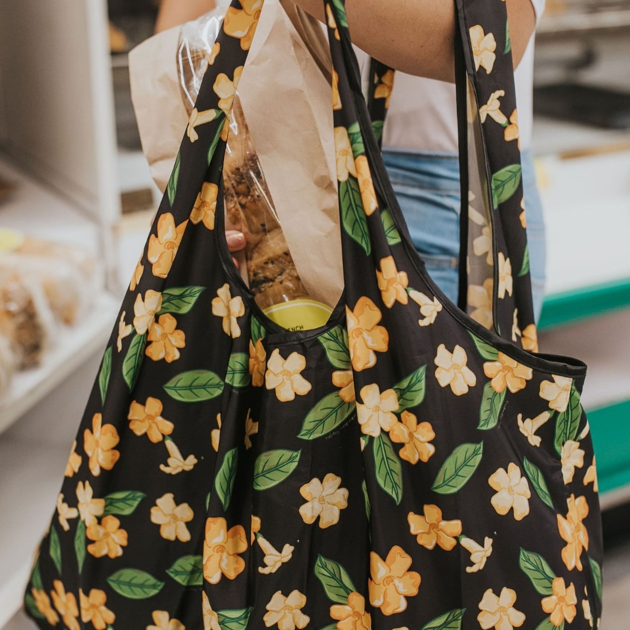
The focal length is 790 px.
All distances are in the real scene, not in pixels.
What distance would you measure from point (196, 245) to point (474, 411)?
0.24 m

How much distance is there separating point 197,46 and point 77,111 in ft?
2.52

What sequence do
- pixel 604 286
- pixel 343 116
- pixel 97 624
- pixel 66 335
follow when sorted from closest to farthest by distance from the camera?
pixel 343 116, pixel 97 624, pixel 66 335, pixel 604 286

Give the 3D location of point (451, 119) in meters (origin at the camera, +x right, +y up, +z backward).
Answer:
(0.14, 0.19, -0.79)

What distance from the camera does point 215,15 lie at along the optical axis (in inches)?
28.2

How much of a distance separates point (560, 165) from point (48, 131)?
1204mm

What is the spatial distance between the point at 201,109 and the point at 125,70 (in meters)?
1.29

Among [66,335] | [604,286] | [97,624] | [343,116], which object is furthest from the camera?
[604,286]

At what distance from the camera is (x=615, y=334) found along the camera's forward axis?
1.76 meters

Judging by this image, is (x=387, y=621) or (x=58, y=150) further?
(x=58, y=150)

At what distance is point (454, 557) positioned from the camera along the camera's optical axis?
585 millimetres

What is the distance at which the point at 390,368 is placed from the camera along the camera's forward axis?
57 centimetres

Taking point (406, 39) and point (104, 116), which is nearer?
point (406, 39)

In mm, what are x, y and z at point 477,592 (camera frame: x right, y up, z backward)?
(121, -207, -587)

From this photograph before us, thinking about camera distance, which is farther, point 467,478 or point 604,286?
point 604,286

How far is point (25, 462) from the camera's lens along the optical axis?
1192 millimetres

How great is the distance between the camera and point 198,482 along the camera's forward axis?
2.14ft

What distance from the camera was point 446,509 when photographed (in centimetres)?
57

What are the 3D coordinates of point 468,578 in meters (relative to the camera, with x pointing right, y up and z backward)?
(0.11, -0.20, -0.58)

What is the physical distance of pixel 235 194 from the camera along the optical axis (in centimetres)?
68

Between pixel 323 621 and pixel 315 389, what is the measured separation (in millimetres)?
185

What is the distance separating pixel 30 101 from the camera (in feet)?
5.31

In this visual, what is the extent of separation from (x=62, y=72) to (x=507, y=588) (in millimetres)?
1195
